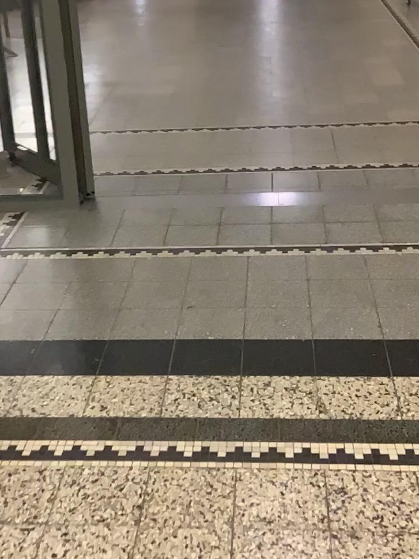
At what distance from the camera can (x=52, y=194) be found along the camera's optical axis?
386cm

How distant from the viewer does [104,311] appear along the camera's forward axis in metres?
2.91

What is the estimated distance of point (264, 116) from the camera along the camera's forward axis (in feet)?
15.7

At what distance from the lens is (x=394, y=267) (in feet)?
10.2

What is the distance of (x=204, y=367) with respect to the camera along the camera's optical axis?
2.58 m

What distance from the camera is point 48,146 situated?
3.99 m

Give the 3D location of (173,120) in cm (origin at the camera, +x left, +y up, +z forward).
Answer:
(19, 83, 478)

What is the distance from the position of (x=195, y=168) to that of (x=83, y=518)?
2365 mm

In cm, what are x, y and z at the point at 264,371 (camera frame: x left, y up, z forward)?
(-15, -25, 255)

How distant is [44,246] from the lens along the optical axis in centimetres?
341

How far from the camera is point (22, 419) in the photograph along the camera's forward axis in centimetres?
239

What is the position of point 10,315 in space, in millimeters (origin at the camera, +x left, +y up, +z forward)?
(634, -113, 2920)

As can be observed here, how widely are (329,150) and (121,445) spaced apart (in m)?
2.38

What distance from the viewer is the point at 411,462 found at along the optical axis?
2169mm
